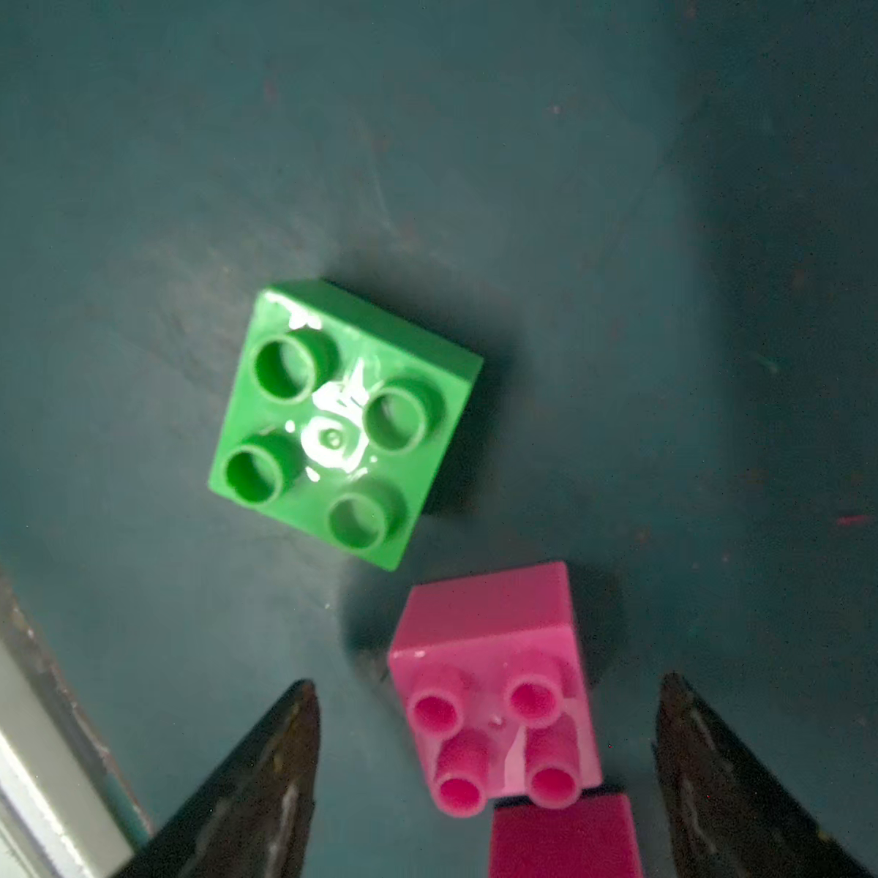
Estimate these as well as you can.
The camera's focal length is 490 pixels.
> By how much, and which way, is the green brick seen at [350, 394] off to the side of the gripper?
0.8 inches to the left
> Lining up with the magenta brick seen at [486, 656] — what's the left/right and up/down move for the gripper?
0.1 inches to the left, 0.9 inches up
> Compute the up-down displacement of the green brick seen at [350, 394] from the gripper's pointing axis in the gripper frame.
2.4 inches up
